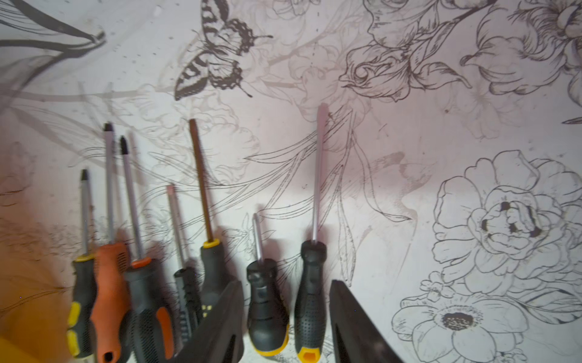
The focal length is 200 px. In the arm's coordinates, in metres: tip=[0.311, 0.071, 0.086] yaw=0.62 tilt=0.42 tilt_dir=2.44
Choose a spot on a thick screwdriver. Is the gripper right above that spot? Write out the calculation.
Thick screwdriver: pixel (310, 303)
Going straight down, the gripper lands at: (297, 236)
Gap right in the image ≈ 0.011 m
Gap up in the image ≈ -0.041 m
Image right, in the arm's axes = (cos(yaw), sin(yaw)) = (cos(0.62), sin(0.62)) = (0.814, 0.581)
Image up, in the arm's axes = (-sin(yaw), cos(yaw)) = (-0.581, 0.814)
Move = gap right × image right + gap up × image up = 0.011 × (0.814, 0.581) + (-0.041) × (-0.581, 0.814) = (0.033, -0.027) m
Target = tip + move = (0.311, 0.071) + (0.033, -0.027) = (0.344, 0.044) m
Length of the move = √(0.033² + (-0.027)²) = 0.043 m
Lined up (within 0.02 m)? 0.043 ≥ 0.02, so no
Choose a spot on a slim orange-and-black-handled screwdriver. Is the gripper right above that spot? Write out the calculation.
Slim orange-and-black-handled screwdriver: pixel (110, 316)
Going straight down, the gripper lands at: (297, 236)
Gap right in the image ≈ -0.154 m
Gap up in the image ≈ -0.063 m
Image right, in the arm's axes = (cos(yaw), sin(yaw)) = (cos(0.62), sin(0.62)) = (0.814, 0.581)
Image up, in the arm's axes = (-sin(yaw), cos(yaw)) = (-0.581, 0.814)
Move = gap right × image right + gap up × image up = -0.154 × (0.814, 0.581) + (-0.063) × (-0.581, 0.814) = (-0.089, -0.141) m
Target = tip + move = (0.311, 0.071) + (-0.089, -0.141) = (0.222, -0.070) m
Length of the move = √((-0.089)² + (-0.141)²) = 0.167 m
Lined up (within 0.02 m)? 0.167 ≥ 0.02, so no
